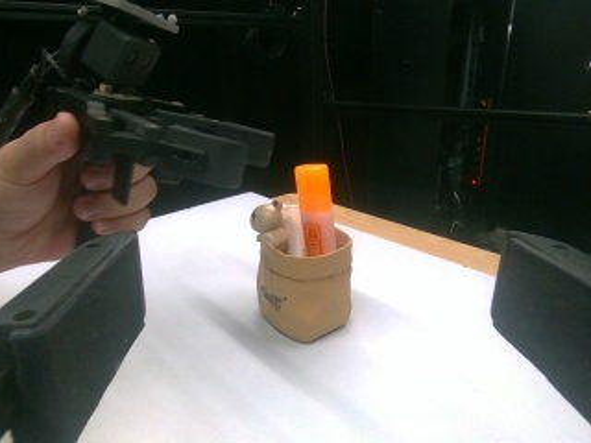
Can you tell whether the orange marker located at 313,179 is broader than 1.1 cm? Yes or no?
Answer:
Yes.
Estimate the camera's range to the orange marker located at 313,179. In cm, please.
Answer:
29.6 cm.
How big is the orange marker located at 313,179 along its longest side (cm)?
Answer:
6.8 cm.
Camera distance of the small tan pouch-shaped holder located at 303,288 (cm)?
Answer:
30.5 cm.
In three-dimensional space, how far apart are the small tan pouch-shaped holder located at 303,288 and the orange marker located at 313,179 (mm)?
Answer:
83 mm.
